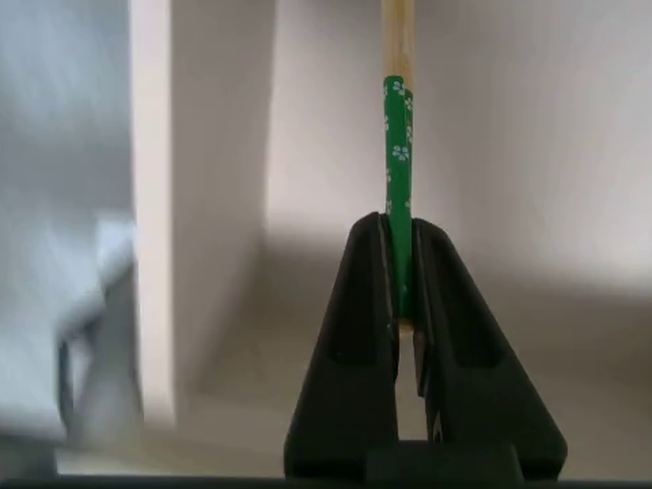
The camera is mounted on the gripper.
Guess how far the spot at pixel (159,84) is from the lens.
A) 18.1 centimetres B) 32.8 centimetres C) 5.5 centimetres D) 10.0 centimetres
A
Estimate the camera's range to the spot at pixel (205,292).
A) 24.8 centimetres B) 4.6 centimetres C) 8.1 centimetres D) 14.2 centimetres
A
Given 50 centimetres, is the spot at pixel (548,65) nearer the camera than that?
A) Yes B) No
A
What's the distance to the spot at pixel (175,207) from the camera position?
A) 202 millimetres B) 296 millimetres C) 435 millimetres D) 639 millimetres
A
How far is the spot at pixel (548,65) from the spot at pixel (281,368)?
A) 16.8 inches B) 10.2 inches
B
